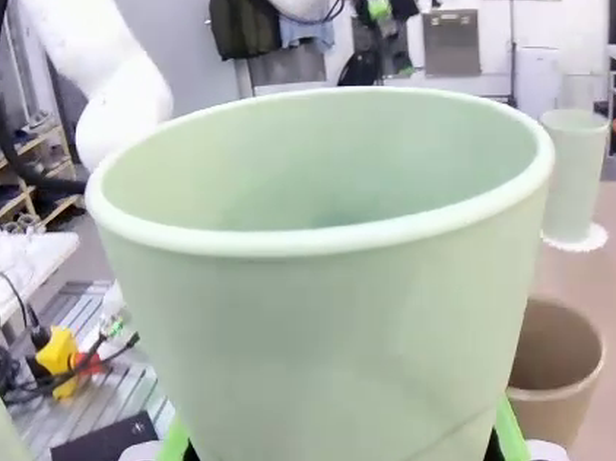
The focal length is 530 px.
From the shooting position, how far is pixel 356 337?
64 millimetres

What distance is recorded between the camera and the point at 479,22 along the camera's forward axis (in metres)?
3.514

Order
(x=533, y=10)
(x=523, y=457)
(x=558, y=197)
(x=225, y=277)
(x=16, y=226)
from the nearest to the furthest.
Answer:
(x=225, y=277), (x=523, y=457), (x=558, y=197), (x=16, y=226), (x=533, y=10)

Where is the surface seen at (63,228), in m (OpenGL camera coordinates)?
(-1.553, 0.024, -3.123)

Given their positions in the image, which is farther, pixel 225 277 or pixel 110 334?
pixel 110 334

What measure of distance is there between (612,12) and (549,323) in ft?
12.991

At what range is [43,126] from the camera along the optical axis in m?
3.050

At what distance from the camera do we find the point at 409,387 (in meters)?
0.071

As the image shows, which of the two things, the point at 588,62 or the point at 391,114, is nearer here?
the point at 391,114

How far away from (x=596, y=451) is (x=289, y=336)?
0.411 meters

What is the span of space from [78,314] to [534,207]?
38.44 inches

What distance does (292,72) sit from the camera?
4.011 m

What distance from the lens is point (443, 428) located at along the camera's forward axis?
0.260ft

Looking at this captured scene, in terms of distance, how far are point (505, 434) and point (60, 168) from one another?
3.484m

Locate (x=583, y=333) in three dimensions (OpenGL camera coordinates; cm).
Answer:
(15.7, -5.8, -27.1)

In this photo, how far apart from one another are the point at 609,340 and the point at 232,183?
48.6 centimetres

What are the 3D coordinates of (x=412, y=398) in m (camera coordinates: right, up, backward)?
(0.015, -0.024, -0.073)

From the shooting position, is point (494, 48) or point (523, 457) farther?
point (494, 48)

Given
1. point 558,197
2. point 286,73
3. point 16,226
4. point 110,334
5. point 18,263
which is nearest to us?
point 558,197

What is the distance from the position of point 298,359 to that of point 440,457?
3.7 cm

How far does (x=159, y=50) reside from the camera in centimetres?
398.7

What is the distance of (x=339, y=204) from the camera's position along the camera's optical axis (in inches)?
5.18

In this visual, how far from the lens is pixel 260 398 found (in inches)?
2.85
